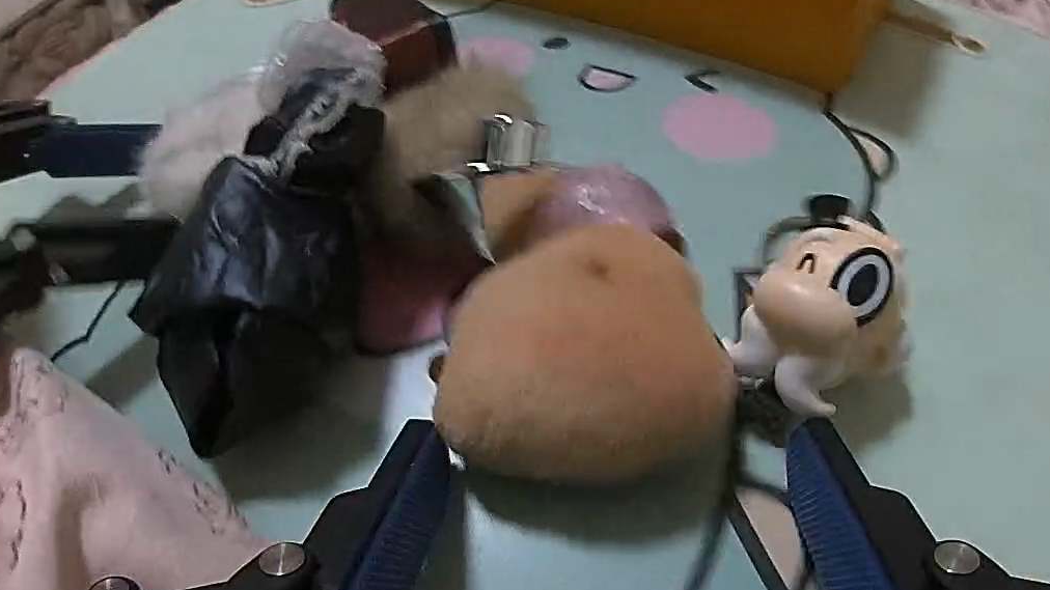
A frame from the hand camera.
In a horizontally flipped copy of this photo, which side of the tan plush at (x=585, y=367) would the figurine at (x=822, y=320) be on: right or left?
left
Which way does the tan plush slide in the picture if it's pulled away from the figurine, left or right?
left
